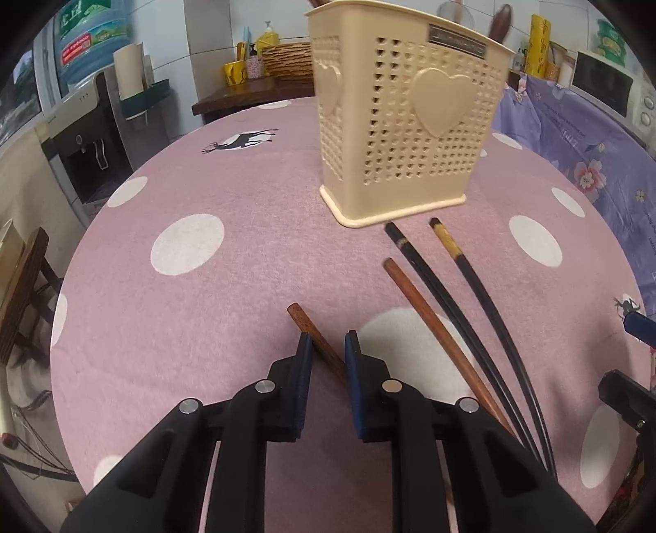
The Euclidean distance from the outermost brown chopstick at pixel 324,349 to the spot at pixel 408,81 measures 16 centimetres.
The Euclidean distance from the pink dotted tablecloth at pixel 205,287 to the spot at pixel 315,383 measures 10 centimetres.
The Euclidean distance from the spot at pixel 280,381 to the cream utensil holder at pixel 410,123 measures 16 centimetres.
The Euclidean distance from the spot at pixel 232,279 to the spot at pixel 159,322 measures 6 centimetres.
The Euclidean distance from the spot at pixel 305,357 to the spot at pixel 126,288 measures 16 centimetres.
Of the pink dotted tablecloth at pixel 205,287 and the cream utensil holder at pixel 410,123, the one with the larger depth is the pink dotted tablecloth.
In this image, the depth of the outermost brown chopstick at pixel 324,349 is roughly 13 centimetres.
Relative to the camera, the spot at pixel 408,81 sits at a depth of 10 centimetres.
